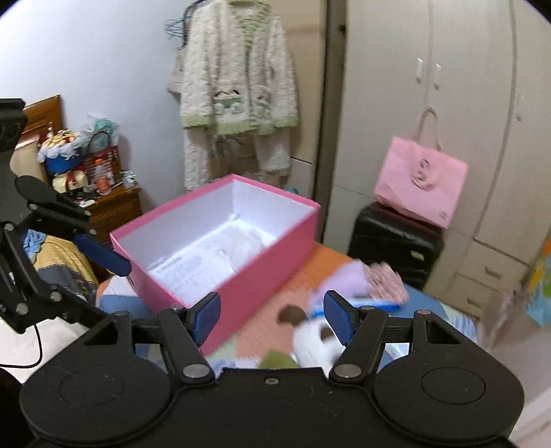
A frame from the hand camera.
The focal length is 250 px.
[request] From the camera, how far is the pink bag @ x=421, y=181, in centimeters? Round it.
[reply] 80 cm.
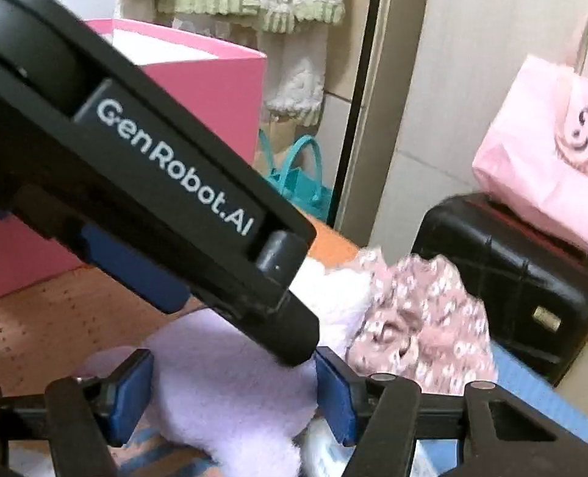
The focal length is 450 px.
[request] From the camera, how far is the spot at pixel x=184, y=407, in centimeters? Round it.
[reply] 13 cm.
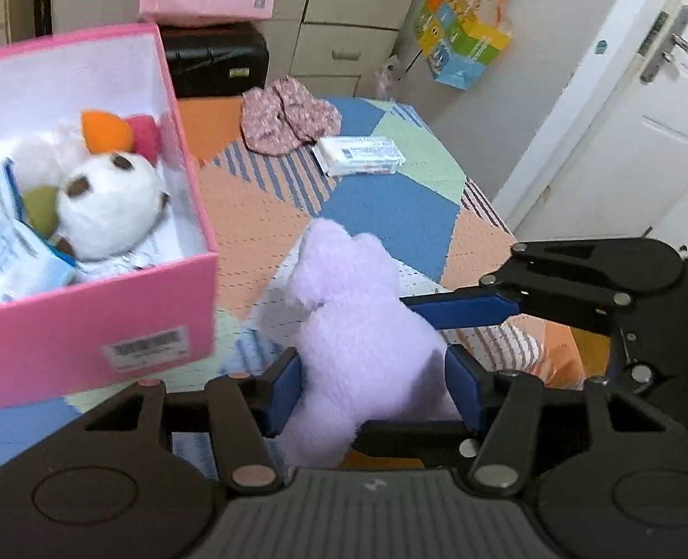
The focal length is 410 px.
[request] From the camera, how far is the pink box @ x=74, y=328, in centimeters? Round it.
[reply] 17 cm.
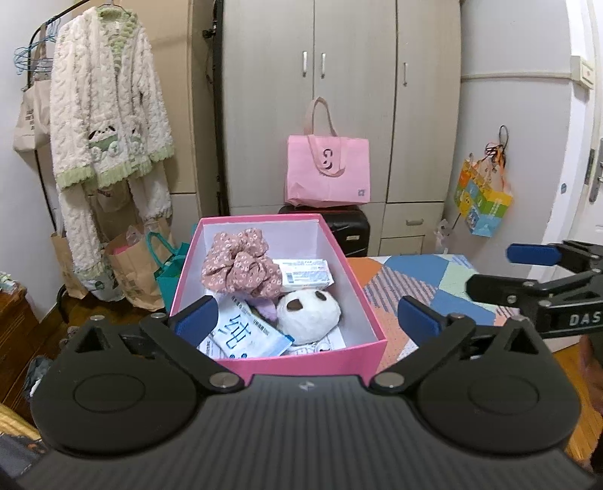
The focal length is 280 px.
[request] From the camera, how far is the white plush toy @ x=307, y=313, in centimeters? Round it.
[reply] 33 cm.
